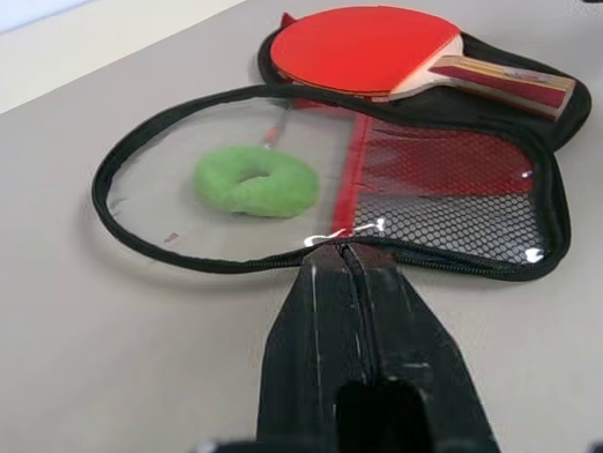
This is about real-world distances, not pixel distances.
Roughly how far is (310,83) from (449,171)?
14.1 cm

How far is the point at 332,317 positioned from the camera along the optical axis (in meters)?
0.068

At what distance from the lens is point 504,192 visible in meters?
0.263

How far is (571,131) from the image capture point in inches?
12.08

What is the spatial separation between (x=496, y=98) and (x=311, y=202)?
168mm

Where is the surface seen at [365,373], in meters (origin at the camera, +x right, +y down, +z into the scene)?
(0.008, 0.020, 0.061)

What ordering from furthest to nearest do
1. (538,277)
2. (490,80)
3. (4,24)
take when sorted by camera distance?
(4,24)
(490,80)
(538,277)

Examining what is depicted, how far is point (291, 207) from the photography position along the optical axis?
26.7cm

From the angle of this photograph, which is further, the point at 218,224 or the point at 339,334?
the point at 218,224

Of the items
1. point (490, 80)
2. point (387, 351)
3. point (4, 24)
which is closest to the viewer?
point (387, 351)

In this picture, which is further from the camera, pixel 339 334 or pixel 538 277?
pixel 538 277

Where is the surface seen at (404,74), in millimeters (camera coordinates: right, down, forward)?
(80, -117, 351)

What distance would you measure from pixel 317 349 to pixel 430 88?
331mm

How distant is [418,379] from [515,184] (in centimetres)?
23.8

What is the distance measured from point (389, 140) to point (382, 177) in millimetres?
40

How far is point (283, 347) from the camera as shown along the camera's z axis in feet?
0.227

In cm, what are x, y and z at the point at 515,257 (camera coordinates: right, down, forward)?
(10.9, 1.6, 23.3)

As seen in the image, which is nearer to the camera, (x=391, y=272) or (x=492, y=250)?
(x=391, y=272)

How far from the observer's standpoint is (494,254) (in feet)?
0.767

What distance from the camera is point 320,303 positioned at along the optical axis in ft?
0.231

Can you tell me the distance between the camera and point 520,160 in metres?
0.278

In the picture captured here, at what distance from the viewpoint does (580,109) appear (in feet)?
1.054
